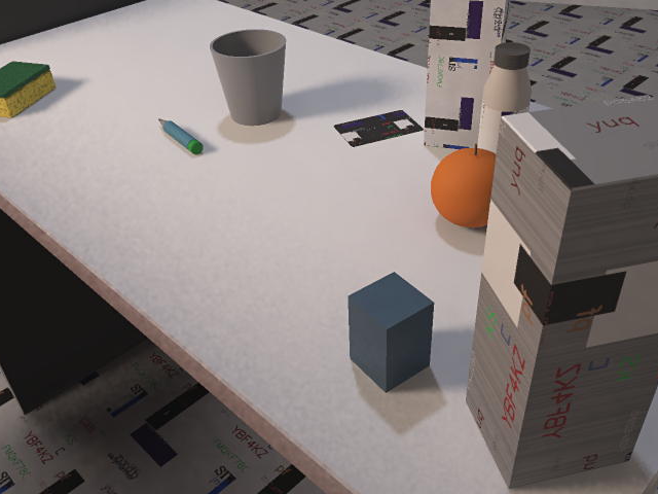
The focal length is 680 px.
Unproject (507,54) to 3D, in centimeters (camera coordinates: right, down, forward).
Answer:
(15.4, -16.6, 58.4)

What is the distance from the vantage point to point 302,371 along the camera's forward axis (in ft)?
1.544

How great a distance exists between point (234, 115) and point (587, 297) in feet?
1.759

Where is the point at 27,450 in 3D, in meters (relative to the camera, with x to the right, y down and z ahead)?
(-0.557, 0.375, 1.250)

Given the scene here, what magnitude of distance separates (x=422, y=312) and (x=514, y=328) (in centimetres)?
9.3

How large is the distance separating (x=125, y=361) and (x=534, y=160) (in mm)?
1266

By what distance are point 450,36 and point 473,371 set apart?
34.9cm

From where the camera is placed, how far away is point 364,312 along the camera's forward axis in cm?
43.1

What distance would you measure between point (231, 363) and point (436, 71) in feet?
1.166

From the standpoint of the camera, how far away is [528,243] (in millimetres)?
312

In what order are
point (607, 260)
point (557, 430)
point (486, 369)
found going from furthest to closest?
1. point (486, 369)
2. point (557, 430)
3. point (607, 260)

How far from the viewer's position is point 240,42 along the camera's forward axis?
76.9 cm

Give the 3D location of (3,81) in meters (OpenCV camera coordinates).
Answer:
(-0.390, -0.198, 0.812)

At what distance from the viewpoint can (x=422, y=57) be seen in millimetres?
2628

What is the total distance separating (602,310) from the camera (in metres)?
0.314

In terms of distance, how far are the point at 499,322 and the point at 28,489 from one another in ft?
3.598

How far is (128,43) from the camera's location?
0.983 metres

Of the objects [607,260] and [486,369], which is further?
[486,369]

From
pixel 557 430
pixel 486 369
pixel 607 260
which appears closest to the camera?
pixel 607 260

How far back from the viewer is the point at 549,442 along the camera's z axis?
0.371m

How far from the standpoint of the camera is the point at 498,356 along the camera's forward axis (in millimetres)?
373

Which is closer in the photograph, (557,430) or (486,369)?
(557,430)
